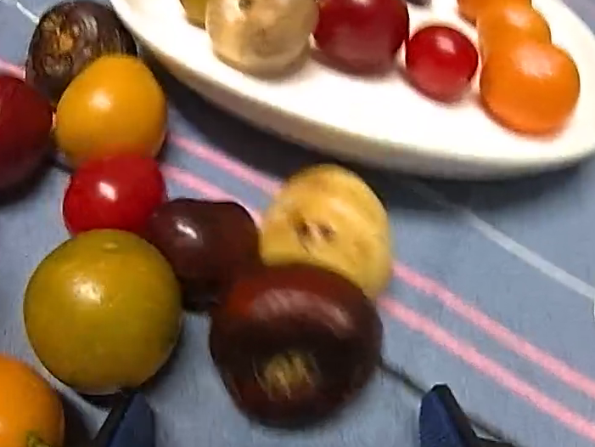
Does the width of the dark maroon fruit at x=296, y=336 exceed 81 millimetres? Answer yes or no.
no

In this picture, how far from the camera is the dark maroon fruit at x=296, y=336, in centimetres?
11.0 centimetres

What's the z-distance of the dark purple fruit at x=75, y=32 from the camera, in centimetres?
16.9 centimetres

